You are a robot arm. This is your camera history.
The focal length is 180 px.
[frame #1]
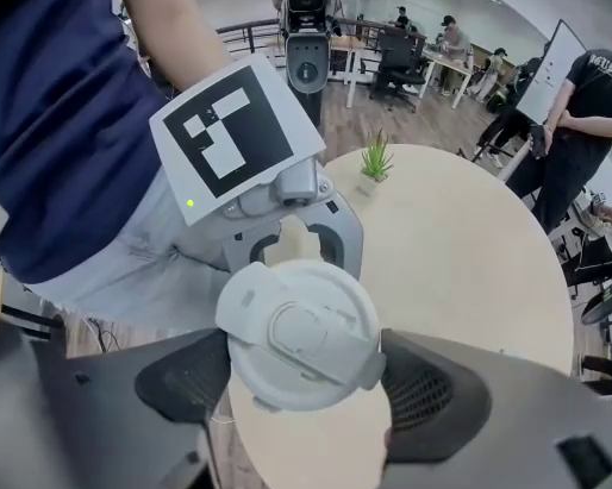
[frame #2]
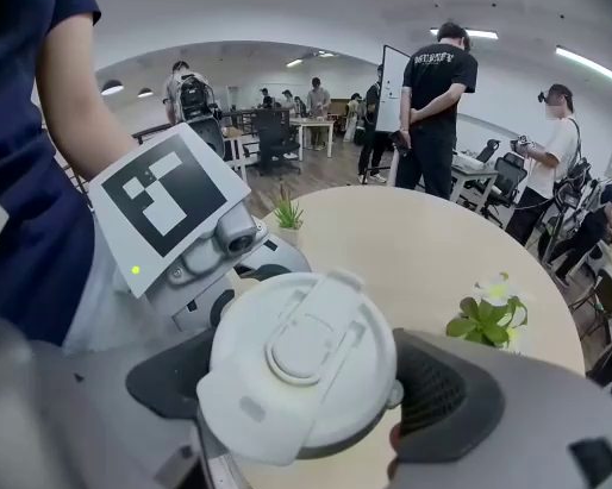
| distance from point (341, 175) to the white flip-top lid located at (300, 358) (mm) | 2874 |
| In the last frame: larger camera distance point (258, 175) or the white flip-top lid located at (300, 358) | point (258, 175) |
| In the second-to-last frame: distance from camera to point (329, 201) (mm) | 134 |
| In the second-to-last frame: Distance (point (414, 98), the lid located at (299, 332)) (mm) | 3459 |
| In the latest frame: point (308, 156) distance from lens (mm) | 3361 |
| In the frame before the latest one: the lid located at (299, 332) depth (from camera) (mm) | 73 |
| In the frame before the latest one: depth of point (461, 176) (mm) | 396 |
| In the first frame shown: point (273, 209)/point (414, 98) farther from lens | point (414, 98) |
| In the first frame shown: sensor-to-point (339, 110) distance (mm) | 1817 |
